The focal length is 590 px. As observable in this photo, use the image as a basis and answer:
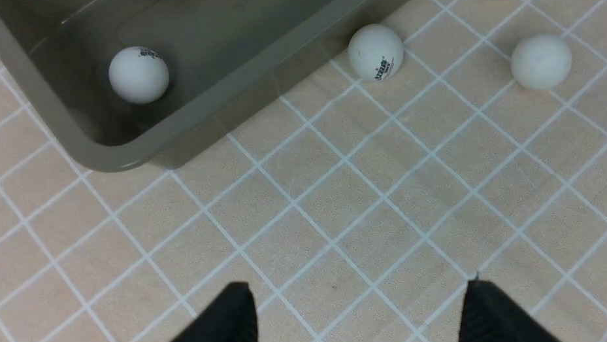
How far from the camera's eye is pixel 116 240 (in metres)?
0.409

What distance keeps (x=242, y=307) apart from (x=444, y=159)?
1.063 ft

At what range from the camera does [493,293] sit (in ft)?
0.342

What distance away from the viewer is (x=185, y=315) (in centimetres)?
38.4

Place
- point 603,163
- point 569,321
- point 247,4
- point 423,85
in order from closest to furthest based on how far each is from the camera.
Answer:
1. point 569,321
2. point 603,163
3. point 423,85
4. point 247,4

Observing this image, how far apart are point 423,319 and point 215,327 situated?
11.56 inches

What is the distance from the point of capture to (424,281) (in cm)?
37.6

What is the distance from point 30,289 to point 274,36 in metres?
0.246

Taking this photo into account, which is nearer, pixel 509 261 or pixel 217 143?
pixel 509 261

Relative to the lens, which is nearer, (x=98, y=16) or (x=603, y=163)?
(x=603, y=163)

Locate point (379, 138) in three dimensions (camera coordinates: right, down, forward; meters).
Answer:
(0.055, -0.023, 0.419)

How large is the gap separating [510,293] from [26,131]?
14.19 inches

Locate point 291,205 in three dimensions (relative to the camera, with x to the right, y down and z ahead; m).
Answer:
(-0.008, 0.023, 0.406)

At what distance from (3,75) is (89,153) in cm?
18.9

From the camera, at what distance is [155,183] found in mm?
423

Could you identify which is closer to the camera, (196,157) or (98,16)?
(196,157)

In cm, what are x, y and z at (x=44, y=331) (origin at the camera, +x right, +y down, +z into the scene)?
(-16.5, 10.3, 39.0)

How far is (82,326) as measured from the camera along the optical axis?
0.388 meters

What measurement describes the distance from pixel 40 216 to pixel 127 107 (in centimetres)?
9.6

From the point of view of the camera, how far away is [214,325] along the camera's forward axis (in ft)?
0.318

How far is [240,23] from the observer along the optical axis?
0.465 m

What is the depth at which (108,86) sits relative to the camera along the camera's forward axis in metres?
0.453

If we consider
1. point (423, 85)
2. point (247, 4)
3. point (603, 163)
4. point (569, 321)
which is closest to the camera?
point (569, 321)
